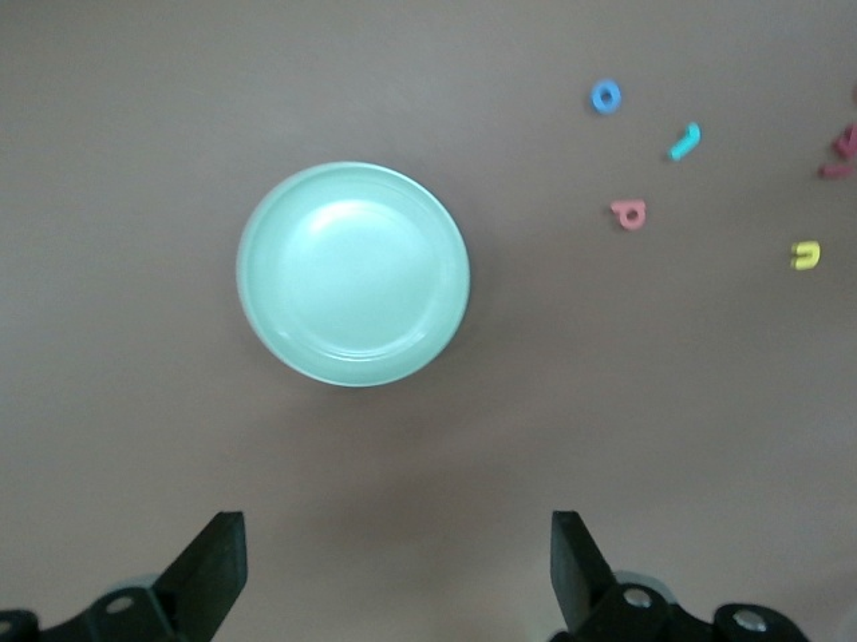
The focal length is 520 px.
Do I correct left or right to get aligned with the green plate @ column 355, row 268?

Left, as far as I can tell.

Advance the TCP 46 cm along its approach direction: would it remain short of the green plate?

No.

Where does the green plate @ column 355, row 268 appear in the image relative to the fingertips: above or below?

In the image, the green plate @ column 355, row 268 is above the fingertips.

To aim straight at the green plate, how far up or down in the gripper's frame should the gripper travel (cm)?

Move 8.8 cm up.

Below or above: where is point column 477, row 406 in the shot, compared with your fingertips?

In the shot, point column 477, row 406 is above the fingertips.

